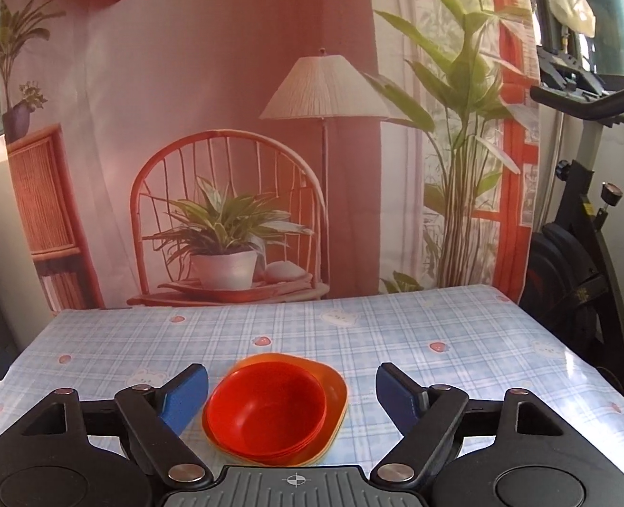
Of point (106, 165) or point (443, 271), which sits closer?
point (106, 165)

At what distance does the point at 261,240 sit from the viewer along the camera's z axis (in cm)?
72.4

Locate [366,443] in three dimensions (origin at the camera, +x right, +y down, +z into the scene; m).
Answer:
(0.062, 0.205, 0.346)

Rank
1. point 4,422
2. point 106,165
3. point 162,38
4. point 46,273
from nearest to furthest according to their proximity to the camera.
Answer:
1. point 4,422
2. point 162,38
3. point 106,165
4. point 46,273

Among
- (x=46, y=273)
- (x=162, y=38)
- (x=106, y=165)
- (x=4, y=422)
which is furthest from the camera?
(x=46, y=273)

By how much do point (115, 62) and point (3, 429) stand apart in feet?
2.238

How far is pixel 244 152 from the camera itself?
0.650 metres

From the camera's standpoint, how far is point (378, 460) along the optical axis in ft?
1.060

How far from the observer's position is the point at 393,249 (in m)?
0.755

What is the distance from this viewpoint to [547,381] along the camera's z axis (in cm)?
39.3

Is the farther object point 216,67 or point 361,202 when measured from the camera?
point 361,202

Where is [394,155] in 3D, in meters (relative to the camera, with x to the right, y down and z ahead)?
(0.162, -0.194, 0.672)

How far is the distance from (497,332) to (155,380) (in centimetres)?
53.2

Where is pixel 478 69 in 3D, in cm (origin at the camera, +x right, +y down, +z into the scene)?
(34.2, -38.1, 60.0)

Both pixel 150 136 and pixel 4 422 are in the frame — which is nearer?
pixel 4 422

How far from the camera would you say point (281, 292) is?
77.2cm

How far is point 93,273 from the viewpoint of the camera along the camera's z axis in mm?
719

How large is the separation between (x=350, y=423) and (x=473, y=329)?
0.905 feet

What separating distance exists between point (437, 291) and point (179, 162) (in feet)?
1.834

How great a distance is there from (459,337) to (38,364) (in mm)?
723

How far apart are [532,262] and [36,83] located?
131.5 cm

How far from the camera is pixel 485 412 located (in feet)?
0.257

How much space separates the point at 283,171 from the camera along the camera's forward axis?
2.203 ft
